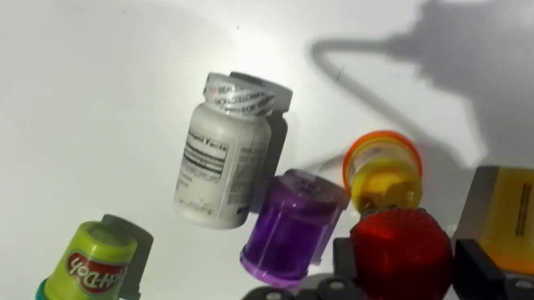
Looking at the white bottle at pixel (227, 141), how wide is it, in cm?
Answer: approximately 4.4 centimeters
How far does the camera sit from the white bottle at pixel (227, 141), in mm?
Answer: approximately 230 millimeters
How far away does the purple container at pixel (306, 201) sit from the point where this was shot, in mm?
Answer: approximately 243 millimeters
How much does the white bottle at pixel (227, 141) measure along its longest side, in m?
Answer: approximately 0.086 meters
